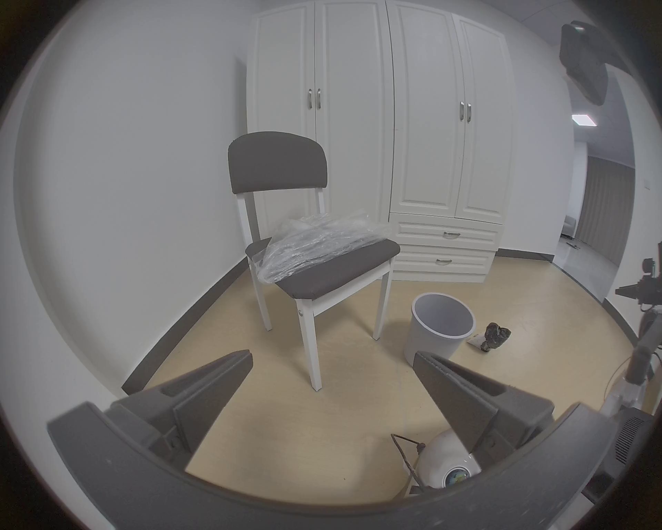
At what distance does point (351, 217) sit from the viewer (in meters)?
0.55

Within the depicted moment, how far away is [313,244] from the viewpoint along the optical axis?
1.371 feet

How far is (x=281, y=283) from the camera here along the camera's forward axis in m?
0.36

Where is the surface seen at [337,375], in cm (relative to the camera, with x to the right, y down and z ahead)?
(2.4, 39.9, 59.1)

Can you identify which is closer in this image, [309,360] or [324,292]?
[324,292]

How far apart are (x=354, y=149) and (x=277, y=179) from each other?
48.9cm

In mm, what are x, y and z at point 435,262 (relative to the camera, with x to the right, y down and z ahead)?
(670, -21, 1039)

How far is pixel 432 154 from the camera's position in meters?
0.76

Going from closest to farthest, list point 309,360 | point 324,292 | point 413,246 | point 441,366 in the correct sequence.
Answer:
point 441,366, point 324,292, point 309,360, point 413,246

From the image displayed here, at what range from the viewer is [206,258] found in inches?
35.08

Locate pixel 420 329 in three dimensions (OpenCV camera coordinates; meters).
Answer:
(0.281, 0.199, 0.507)

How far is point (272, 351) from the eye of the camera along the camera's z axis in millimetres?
678

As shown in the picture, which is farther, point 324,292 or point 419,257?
point 419,257

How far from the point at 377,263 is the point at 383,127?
0.75m

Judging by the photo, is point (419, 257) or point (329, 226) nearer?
point (329, 226)

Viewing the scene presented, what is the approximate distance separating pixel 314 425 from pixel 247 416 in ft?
0.72

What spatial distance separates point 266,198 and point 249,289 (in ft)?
1.87

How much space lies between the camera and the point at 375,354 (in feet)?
2.18

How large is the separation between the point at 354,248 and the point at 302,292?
0.20 m

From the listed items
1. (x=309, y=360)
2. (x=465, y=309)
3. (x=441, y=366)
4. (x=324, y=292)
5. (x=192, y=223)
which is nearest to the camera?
(x=441, y=366)

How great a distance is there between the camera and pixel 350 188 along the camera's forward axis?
2.978 ft

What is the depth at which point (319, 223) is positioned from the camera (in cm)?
54.3

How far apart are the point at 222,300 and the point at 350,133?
1.17m
